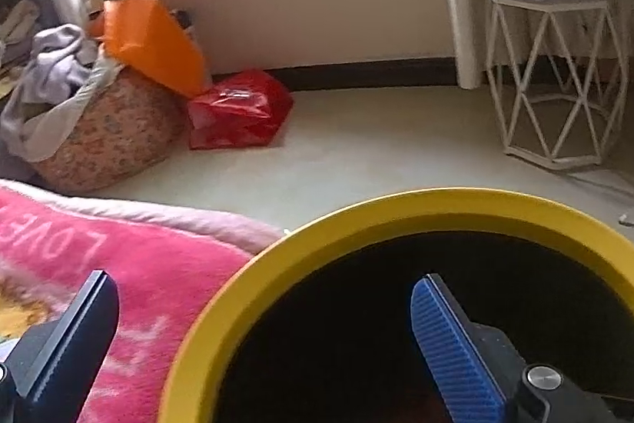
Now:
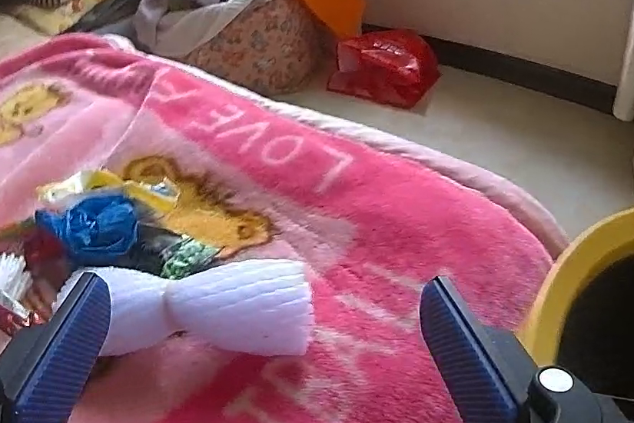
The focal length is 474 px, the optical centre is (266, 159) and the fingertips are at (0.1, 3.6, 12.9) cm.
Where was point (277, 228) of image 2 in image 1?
[53, 311]
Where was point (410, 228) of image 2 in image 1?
[138, 287]
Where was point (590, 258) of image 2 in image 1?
[260, 281]
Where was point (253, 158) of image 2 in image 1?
[37, 257]
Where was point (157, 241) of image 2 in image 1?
out of view
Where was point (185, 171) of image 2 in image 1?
out of view
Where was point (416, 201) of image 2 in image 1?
[146, 262]
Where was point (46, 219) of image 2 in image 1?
out of view
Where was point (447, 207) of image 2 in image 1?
[171, 260]
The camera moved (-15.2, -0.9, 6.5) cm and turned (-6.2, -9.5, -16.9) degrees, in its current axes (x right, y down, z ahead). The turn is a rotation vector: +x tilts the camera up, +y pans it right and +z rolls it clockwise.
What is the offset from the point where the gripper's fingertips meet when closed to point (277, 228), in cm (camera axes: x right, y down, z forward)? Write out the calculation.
Same point in image 1: (53, 311)
Lens distortion: too large to triangulate
Estimated depth ≈ 33.1 cm
Right of the camera = (x - centre x) · depth / focal length = (277 - 266) · 33.1 / 474 = 0.8 cm
Down from the camera = (y - centre y) · depth / focal length = (228 - 159) · 33.1 / 474 = 4.8 cm
Offset = (right, down, depth) - fingertips = (0.8, 4.8, 33.1) - (0.1, 3.6, 12.9) = (0.7, 1.2, 20.2) cm
Between the fingers? no
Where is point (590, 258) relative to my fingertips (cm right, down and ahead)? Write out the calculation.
Same point in image 1: (260, 281)
Lens distortion: too large to triangulate
Estimated depth ≈ 21.0 cm
Right of the camera ≈ 17.7 cm
Down from the camera ≈ 5.4 cm
Offset = (right, down, depth) - fingertips = (17.7, 5.4, 21.0) - (0.1, 3.6, 12.9) = (17.6, 1.8, 8.1) cm
Between the fingers? no
